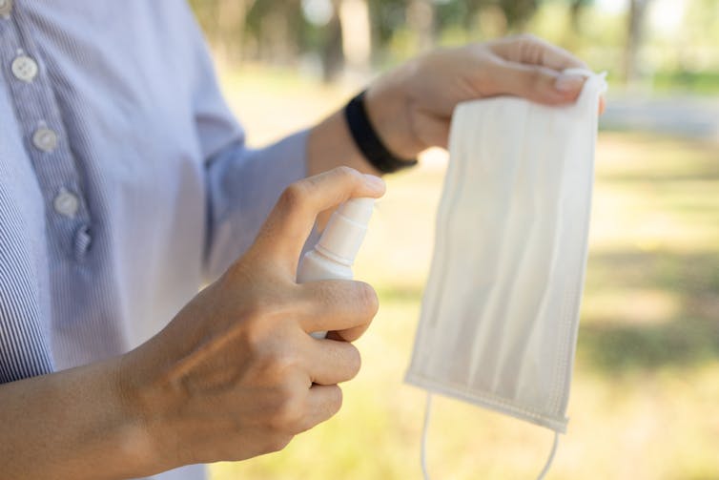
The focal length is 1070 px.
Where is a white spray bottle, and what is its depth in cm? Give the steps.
Position in the image: (338, 244)
Opposite edges: (311, 334), (363, 198)
Span in pixels = sqrt((363 - 311)^2 + (334 - 198)^2) = 146 px
Actual span ≈ 7.0 cm
Distance from the camera = focal length * actual span / span in pixels = 1070 * 7.0 / 146 = 51.3 cm
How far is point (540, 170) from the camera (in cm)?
68.7
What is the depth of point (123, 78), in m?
0.68
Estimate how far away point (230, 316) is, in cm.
47.5
